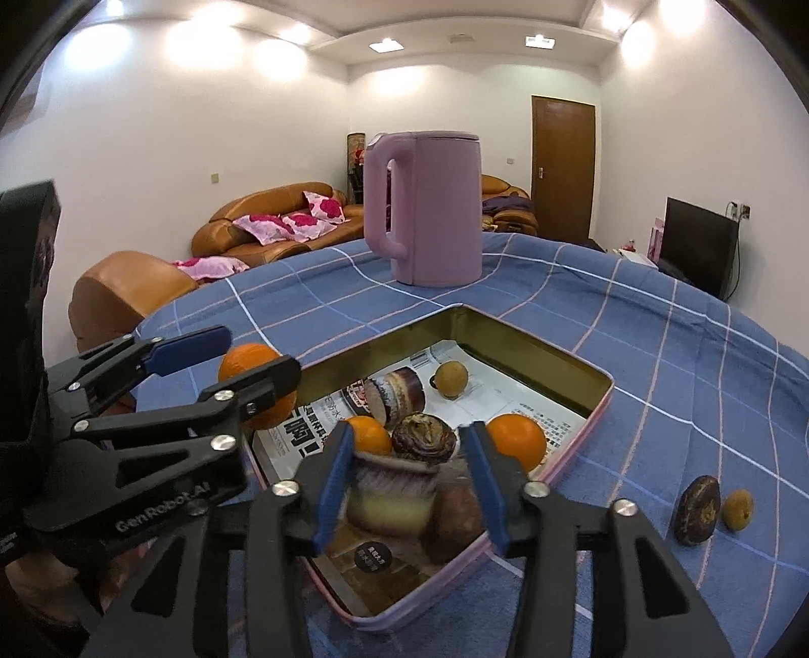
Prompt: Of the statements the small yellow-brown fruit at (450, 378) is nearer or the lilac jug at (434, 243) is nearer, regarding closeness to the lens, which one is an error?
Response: The lilac jug is nearer.

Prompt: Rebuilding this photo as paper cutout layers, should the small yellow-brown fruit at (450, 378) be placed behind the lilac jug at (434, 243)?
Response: No.

